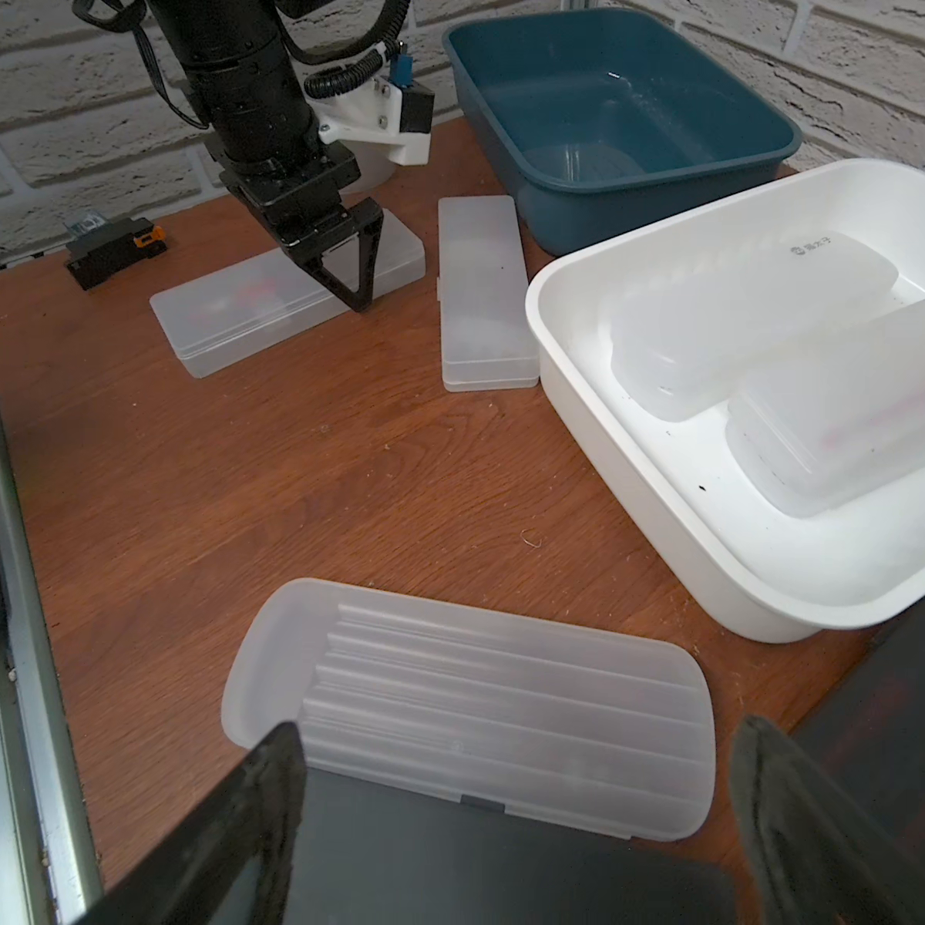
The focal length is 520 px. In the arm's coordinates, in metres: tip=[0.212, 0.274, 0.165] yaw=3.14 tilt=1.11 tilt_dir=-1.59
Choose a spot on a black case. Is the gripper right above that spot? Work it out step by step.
Black case: at (489, 849)
Going straight down, the gripper lands at: (511, 816)
Gap right in the image ≈ -0.008 m
Gap up in the image ≈ -0.010 m
Image right, in the arm's axes = (cos(yaw), sin(yaw)) = (cos(3.14), sin(3.14)) = (-1.000, 0.002)
Image up, in the arm's axes = (-sin(yaw), cos(yaw)) = (-0.002, -1.000)
Move = gap right × image right + gap up × image up = -0.008 × (-1.000, 0.002) + (-0.010) × (-0.002, -1.000) = (0.008, 0.010) m
New position = tip + move = (0.212, 0.274) + (0.008, 0.010) = (0.220, 0.284) m
Length of the move = √(0.008² + 0.010²) = 0.013 m
Lined up (within 0.02 m)? 0.013 < 0.02, so yes
